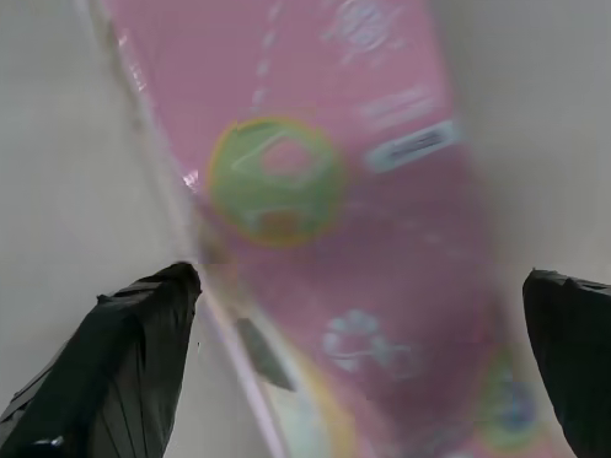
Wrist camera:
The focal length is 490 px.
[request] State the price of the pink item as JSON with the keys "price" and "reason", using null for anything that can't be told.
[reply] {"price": null, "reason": "The photo doesn't show what it costs."}
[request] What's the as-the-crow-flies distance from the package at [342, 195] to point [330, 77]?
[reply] 0.020 metres
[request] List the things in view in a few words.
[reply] Pink printed package, pale surface, two black gripper fingers
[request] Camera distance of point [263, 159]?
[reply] 0.083 metres
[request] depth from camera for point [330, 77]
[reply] 0.084 metres
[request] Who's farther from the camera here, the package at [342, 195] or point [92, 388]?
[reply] the package at [342, 195]
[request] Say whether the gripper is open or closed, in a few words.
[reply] The gripper is open.
